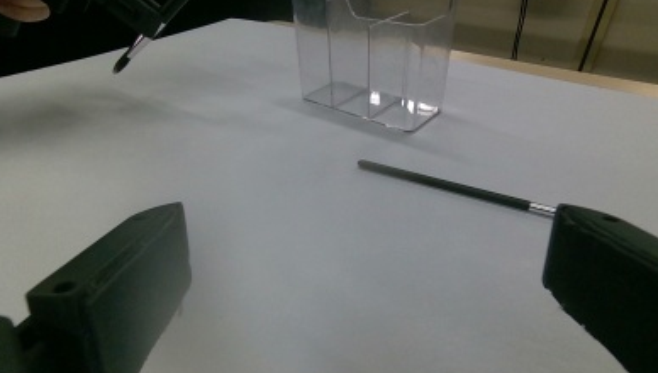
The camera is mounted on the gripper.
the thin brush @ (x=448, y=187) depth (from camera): 0.241 meters.
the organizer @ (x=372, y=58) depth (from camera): 0.288 meters.
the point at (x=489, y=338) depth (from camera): 0.157 meters.
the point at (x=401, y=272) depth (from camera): 0.189 meters.
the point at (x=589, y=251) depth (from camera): 0.074 meters.
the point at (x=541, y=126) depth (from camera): 0.301 meters.
